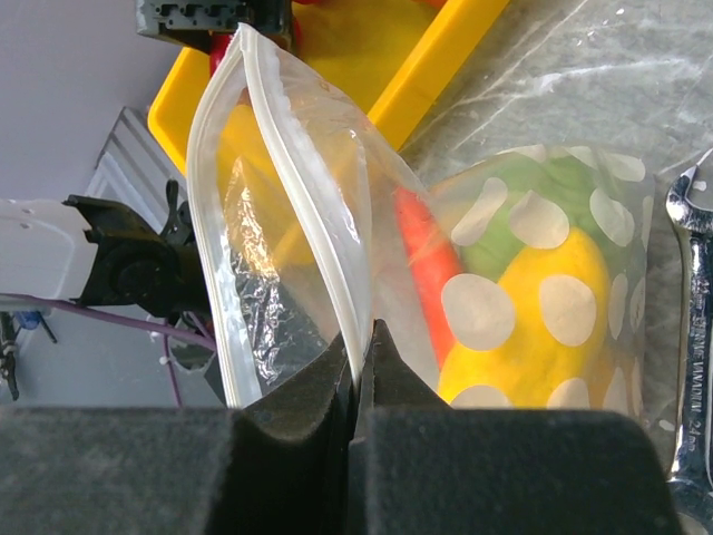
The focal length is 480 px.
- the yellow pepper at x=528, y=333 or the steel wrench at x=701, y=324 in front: the yellow pepper
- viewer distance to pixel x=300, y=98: 14.8 cm
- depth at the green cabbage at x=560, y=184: 23.9 cm
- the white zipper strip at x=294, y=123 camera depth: 14.0 cm
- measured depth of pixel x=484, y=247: 22.6 cm
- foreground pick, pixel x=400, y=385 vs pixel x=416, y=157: pixel x=400, y=385
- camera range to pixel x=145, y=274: 38.8 cm
